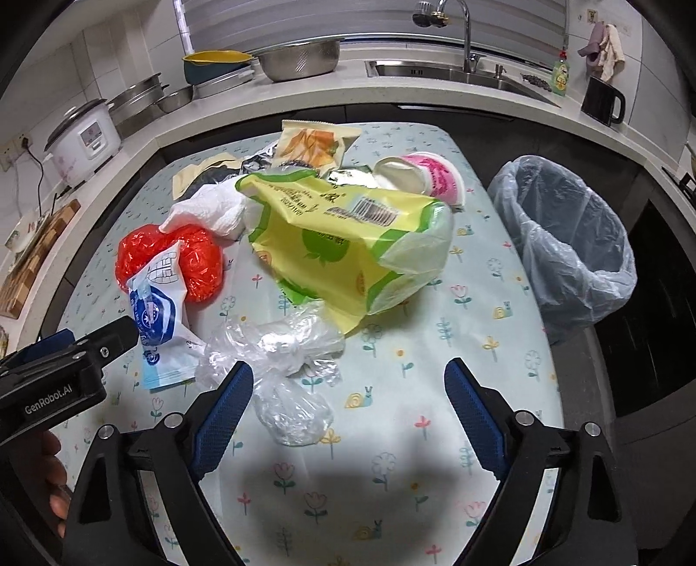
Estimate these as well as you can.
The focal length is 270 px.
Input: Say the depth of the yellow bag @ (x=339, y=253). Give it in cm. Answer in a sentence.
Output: The z-distance from the camera to the yellow bag @ (x=339, y=253) is 20.3 cm.
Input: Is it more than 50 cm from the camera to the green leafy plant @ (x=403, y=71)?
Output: I can't spot any green leafy plant.
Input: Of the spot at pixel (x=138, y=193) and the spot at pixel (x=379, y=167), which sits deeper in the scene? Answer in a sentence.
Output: Checking the spot at pixel (x=138, y=193) against the spot at pixel (x=379, y=167), the farther from the camera turns out to be the spot at pixel (x=138, y=193).
